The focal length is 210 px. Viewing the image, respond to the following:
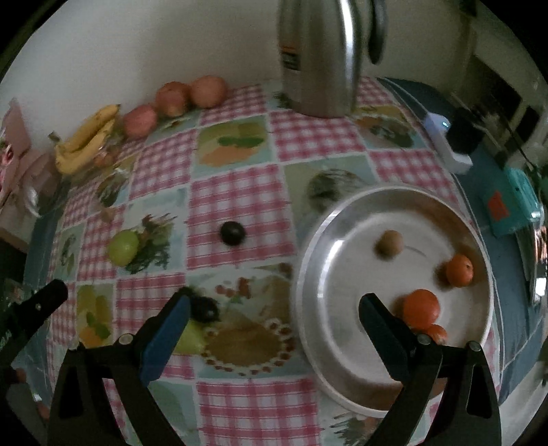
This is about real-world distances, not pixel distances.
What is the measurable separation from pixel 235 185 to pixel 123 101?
1.246 ft

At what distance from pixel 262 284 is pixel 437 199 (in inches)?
8.46

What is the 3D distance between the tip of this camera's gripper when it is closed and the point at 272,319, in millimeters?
77

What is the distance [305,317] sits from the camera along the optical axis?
0.538 ft

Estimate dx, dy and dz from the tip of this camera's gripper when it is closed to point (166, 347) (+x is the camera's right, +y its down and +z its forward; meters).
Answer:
(-0.049, 0.014, -0.052)

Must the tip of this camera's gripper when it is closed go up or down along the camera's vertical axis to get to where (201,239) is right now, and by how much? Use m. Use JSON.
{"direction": "up", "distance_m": 0.032}

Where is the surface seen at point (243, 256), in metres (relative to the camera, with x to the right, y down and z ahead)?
(-0.032, 0.022, 0.220)

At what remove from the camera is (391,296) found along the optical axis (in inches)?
7.20

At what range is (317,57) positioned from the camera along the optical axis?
0.651ft

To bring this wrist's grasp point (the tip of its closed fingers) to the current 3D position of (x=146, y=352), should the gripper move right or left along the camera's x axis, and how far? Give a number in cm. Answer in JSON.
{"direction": "left", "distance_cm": 5.0}

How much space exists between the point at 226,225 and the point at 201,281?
6.7cm

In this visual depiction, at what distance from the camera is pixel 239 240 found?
0.702 feet

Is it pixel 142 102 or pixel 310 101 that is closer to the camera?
pixel 310 101

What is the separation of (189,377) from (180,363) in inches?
0.72

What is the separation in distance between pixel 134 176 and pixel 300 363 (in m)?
0.37

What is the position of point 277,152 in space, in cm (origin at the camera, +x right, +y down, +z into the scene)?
(0.6, -11.2, 26.7)

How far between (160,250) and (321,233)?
19.2 centimetres

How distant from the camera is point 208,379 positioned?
0.17 m

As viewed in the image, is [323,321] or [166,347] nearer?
[166,347]

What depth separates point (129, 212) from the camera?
26.9 cm

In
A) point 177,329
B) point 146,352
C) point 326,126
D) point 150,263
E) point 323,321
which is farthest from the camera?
point 326,126

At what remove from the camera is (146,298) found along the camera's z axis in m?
0.21

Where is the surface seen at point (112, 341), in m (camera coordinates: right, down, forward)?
(-0.218, 0.143, 0.195)

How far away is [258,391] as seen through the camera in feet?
0.54

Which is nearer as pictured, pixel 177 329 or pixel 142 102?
pixel 177 329

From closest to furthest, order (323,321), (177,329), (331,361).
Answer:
(177,329) → (331,361) → (323,321)

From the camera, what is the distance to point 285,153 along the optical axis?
26.4 cm
